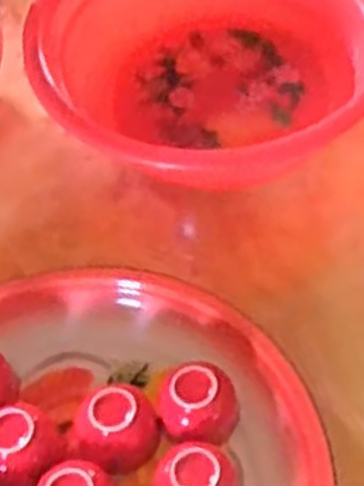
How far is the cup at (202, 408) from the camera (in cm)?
59.8
